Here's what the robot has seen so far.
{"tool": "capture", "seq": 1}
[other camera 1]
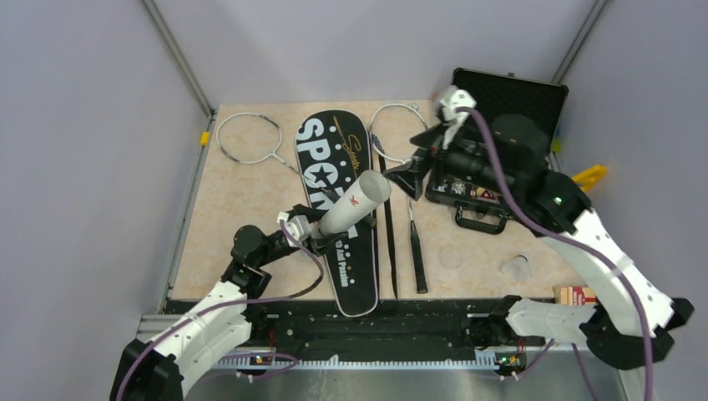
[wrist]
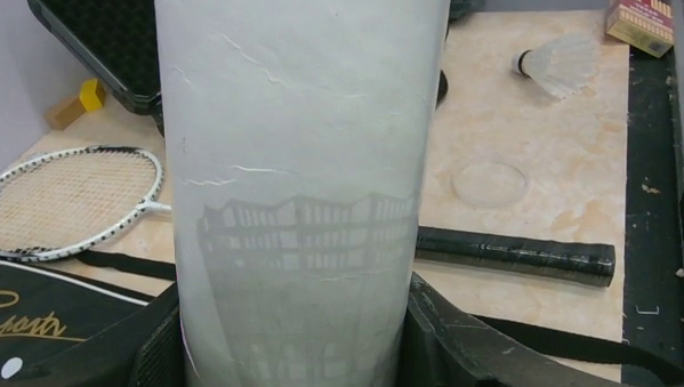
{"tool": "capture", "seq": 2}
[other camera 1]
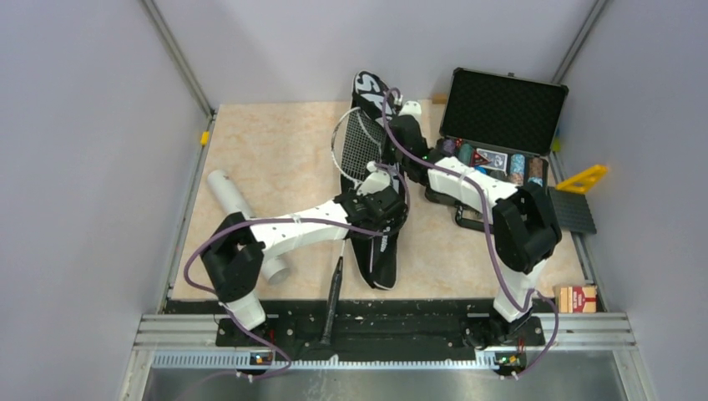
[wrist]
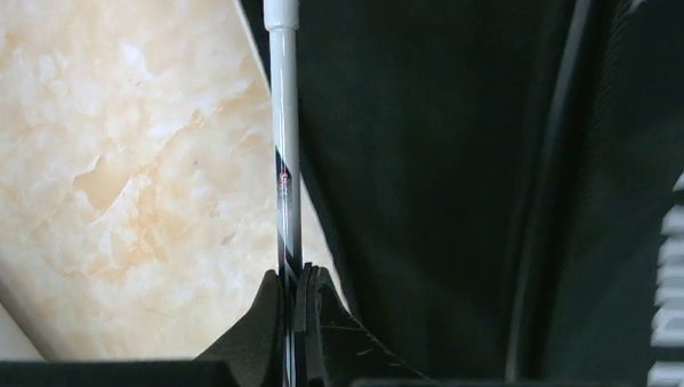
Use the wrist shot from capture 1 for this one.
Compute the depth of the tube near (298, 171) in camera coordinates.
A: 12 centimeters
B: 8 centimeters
B
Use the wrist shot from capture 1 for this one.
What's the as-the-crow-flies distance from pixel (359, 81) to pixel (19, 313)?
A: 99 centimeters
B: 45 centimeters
B
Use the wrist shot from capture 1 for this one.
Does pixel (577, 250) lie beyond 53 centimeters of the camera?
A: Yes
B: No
B
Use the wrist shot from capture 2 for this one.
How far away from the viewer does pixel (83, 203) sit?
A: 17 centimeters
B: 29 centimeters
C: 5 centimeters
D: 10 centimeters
B
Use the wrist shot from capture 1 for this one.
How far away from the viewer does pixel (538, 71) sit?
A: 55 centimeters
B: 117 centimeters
A
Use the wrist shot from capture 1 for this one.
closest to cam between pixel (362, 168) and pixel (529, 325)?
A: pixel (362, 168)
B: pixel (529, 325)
A
